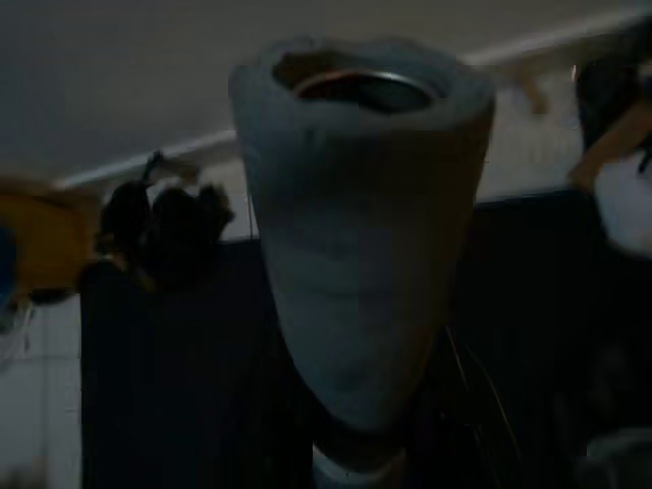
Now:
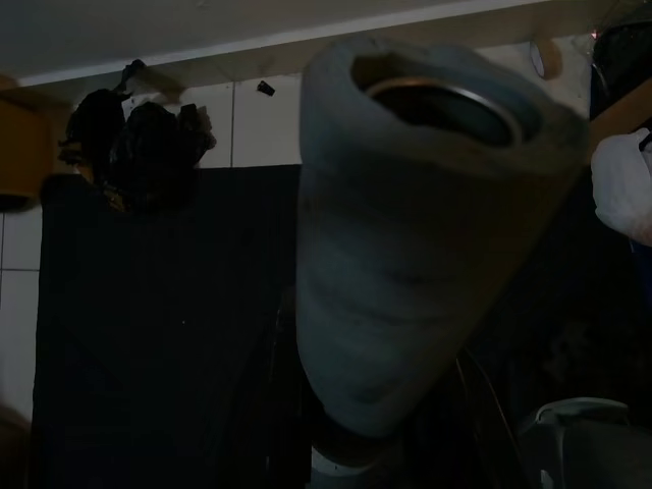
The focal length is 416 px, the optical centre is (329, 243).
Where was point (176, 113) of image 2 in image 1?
[196, 195]
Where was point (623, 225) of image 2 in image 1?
[638, 247]
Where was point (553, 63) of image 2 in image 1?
[540, 104]
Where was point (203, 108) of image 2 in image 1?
[219, 185]
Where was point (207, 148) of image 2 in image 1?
[227, 221]
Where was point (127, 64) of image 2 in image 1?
[149, 157]
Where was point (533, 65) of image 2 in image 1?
[520, 107]
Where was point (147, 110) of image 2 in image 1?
[169, 195]
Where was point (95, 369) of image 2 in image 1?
[139, 449]
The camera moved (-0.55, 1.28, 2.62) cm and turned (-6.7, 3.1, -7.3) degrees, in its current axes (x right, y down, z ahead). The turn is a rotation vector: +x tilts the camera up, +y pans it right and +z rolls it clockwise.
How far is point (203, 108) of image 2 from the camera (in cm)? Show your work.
Same point in image 1: (219, 185)
Lens distortion: small
Corrected for the turn = (219, 185) rotated by (6.7, -3.1, 7.3) degrees = (203, 117)
Parallax in y = 117 − 108 = 9 px, too small to triangulate
Depth ≈ 80.5 cm
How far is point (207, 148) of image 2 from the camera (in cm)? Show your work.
Same point in image 1: (227, 221)
Lens distortion: small
Corrected for the turn = (227, 221) rotated by (6.7, -3.1, 7.3) degrees = (208, 156)
Parallax in y = 156 − 148 = 8 px, too small to triangulate
Depth ≈ 79.7 cm
